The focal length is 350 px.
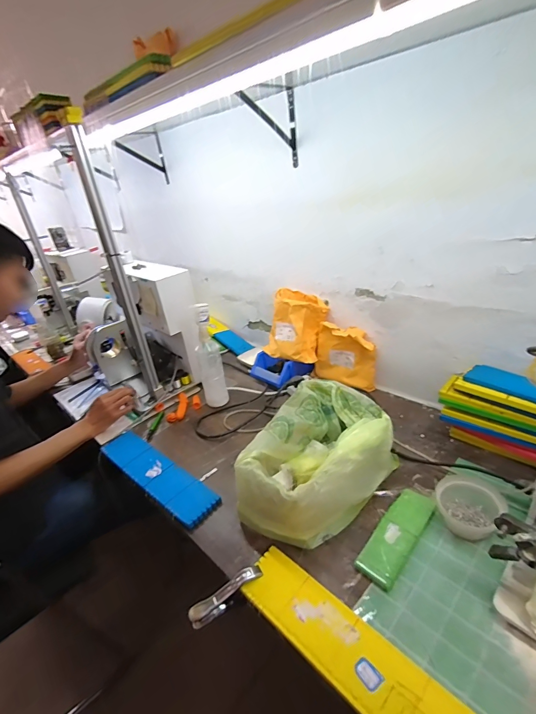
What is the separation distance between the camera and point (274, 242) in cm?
102.8

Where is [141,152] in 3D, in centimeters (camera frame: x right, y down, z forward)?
(-43.4, -70.0, 120.0)

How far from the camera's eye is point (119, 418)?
0.96 meters

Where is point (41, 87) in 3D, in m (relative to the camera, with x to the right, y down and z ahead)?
(-1.079, -1.289, 1.672)

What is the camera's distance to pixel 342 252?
855mm

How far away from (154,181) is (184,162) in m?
0.14

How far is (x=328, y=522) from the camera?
1.902 ft

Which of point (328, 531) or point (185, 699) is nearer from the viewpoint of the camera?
point (328, 531)

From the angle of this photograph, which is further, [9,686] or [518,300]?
[9,686]

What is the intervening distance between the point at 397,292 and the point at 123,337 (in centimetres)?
77.8

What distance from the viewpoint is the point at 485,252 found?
2.141 ft

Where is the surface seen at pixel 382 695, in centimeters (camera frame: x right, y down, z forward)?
(13.0, 38.3, 39.7)

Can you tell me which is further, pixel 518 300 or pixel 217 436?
pixel 217 436

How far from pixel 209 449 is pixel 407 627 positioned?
0.51 m

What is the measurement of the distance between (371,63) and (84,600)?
1.60m

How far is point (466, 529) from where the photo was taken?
549 millimetres

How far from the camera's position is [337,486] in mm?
573

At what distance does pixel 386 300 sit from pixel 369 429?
33.2 cm

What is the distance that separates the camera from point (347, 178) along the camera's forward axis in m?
0.77

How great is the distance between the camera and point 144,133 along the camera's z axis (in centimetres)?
117.0

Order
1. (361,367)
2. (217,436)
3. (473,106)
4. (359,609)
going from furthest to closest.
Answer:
(361,367)
(217,436)
(473,106)
(359,609)

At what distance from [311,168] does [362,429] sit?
608 millimetres

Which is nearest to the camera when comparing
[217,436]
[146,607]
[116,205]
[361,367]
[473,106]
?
[473,106]
